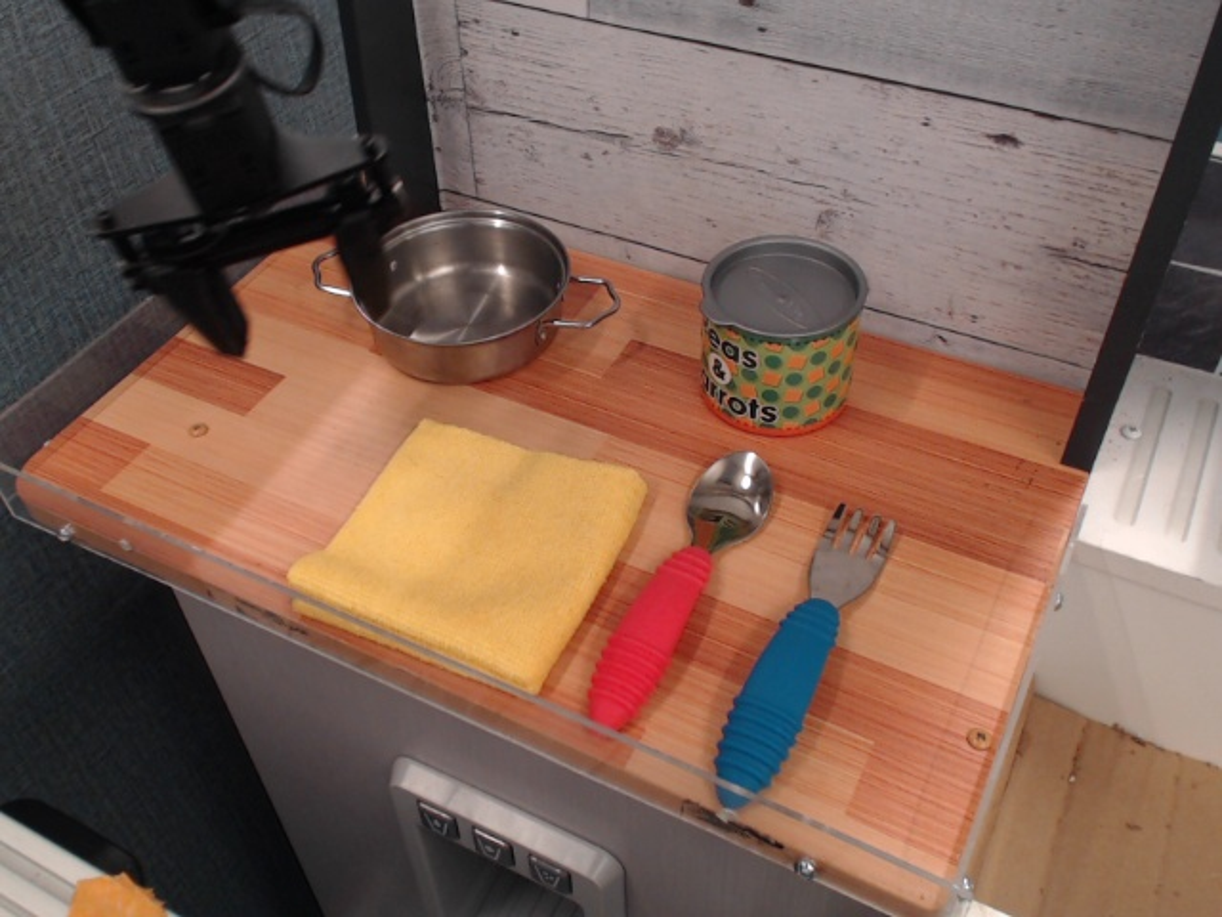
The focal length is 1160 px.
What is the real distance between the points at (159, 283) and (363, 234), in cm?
7.2
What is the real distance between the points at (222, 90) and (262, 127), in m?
0.038
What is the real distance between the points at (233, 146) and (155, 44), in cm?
4.0
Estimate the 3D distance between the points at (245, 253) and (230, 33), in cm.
7.7
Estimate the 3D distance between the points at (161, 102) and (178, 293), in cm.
7.6
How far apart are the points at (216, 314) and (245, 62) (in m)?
0.096
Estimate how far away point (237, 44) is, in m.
0.366
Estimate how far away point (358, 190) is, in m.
0.404
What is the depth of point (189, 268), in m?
0.401
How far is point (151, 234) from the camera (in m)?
0.405
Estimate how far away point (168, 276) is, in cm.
40.0
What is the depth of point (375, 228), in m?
0.414
